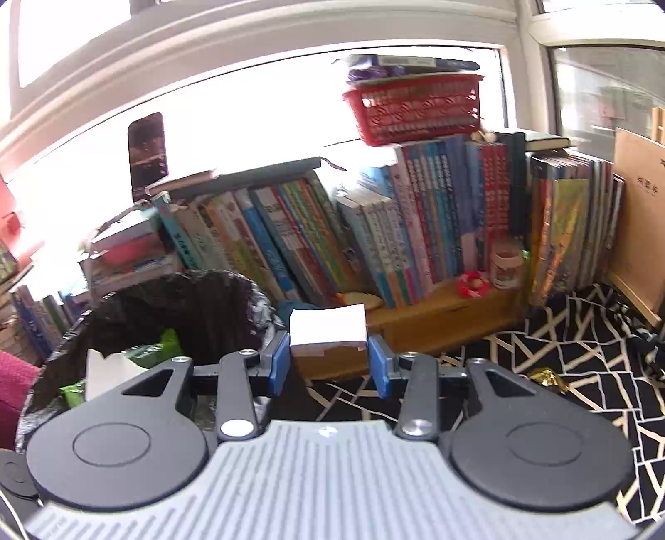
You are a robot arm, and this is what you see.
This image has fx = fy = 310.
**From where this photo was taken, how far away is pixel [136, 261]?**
Approximately 38.1 centimetres

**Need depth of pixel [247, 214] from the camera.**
Approximately 40.6 centimetres

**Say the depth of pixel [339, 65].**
Approximately 36.9 centimetres

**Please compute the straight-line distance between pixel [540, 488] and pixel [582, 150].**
Approximately 71.7 centimetres

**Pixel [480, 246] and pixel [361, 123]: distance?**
Approximately 26.6 centimetres

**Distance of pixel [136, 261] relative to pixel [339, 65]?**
Approximately 39.6 centimetres

